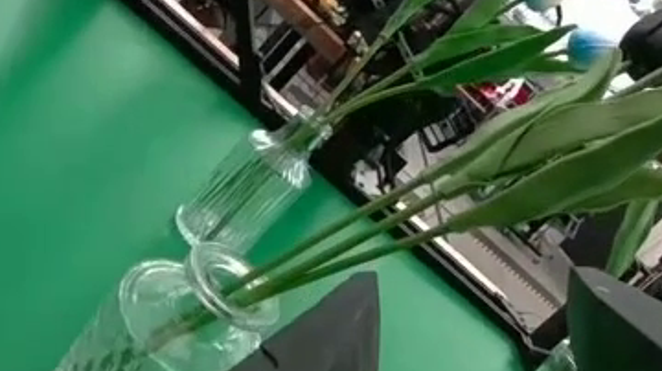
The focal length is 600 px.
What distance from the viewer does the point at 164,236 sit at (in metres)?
0.452

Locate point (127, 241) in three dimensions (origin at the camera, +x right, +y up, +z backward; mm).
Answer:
(-133, -38, -417)

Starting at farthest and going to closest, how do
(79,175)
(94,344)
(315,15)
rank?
(315,15) → (79,175) → (94,344)

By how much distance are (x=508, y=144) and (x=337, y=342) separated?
0.606 feet

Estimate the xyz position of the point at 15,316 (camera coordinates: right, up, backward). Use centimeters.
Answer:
(-15.4, -6.5, -31.4)

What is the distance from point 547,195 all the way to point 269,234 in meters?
0.379

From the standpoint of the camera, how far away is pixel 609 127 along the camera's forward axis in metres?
0.219

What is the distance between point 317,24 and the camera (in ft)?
8.044

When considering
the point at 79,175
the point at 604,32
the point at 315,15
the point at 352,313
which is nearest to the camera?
the point at 352,313

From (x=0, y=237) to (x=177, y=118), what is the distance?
312 millimetres

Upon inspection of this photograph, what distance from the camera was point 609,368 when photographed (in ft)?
0.270

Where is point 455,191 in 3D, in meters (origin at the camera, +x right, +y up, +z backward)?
(0.053, -0.003, -0.247)

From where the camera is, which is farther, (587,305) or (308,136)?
(308,136)

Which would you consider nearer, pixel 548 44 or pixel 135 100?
pixel 548 44

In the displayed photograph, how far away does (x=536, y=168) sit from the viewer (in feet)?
0.779

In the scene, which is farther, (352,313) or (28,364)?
(28,364)

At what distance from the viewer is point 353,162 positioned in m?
0.822

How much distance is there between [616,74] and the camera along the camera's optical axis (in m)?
0.269

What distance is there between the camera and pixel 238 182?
0.468m

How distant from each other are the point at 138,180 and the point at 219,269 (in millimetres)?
245

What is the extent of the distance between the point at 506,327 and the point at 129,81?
59.2 centimetres

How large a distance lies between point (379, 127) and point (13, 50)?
0.413m

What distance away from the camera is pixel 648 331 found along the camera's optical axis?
72 millimetres
